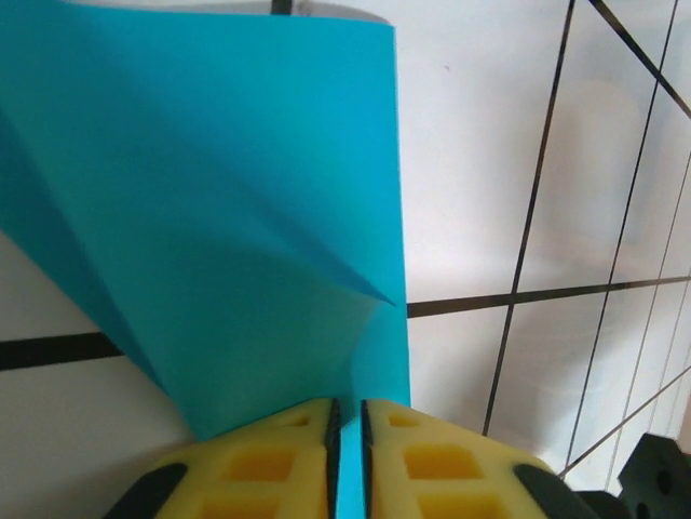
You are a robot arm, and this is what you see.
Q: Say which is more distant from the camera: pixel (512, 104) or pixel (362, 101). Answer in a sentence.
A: Of the pair pixel (512, 104) and pixel (362, 101), the one farther out is pixel (512, 104).
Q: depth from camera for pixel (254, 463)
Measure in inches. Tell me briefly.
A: Pixel (254, 463) sits 2.8 in from the camera.
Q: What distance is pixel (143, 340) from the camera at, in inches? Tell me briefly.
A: Along the camera's viewing axis, pixel (143, 340) is 2.5 in out.
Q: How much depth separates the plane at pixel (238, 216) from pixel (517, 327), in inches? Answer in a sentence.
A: Compared with the plane at pixel (238, 216), pixel (517, 327) is farther from the lens by 3.1 in.
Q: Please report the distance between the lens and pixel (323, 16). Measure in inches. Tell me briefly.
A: The z-distance from the camera to pixel (323, 16) is 2.8 in.
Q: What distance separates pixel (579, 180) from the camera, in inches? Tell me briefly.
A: The camera depth at pixel (579, 180) is 6.3 in.
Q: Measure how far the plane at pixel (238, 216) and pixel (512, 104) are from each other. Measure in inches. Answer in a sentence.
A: The direct distance between the plane at pixel (238, 216) and pixel (512, 104) works out to 3.5 in.
